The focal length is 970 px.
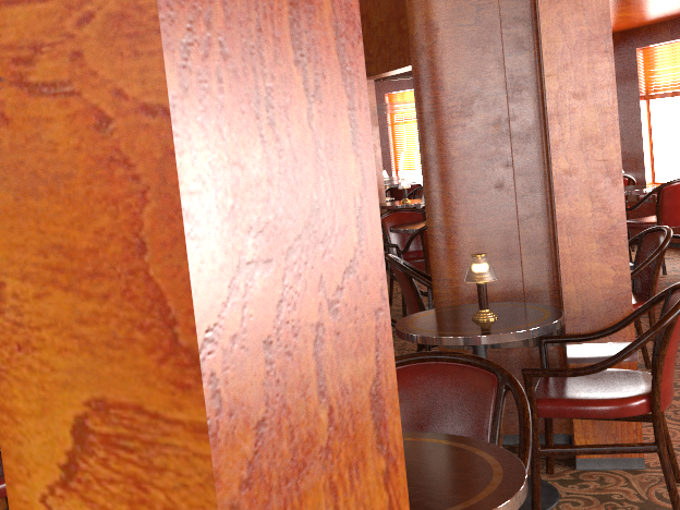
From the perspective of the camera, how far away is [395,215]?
8316 mm

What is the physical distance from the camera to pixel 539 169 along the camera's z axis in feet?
14.1

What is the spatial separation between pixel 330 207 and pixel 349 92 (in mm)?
131

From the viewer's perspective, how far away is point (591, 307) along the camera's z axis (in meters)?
4.00

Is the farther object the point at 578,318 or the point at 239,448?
the point at 578,318

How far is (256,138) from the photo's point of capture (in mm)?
861

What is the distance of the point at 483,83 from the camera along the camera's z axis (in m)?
4.29

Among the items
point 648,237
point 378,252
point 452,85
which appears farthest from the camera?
point 648,237

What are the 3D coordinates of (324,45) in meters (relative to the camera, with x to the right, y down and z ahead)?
(-0.02, -0.21, 0.97)

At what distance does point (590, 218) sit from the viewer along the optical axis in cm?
396

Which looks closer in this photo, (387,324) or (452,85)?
(387,324)

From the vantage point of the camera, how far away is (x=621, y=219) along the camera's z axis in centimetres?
393

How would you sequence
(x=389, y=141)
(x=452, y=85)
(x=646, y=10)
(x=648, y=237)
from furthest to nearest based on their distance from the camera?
(x=389, y=141) → (x=646, y=10) → (x=648, y=237) → (x=452, y=85)

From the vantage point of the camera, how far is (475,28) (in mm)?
4265

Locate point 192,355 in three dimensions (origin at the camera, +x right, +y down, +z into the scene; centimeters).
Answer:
(-12, 8, 78)

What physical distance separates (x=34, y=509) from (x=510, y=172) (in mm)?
3614

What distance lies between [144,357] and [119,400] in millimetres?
54

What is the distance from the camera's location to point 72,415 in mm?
869

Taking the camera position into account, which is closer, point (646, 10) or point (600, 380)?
point (600, 380)

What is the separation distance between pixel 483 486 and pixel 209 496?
1342 millimetres

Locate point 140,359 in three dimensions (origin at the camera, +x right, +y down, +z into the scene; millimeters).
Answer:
(-170, 89, 815)

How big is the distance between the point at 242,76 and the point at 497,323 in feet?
9.63

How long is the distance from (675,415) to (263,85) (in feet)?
14.0
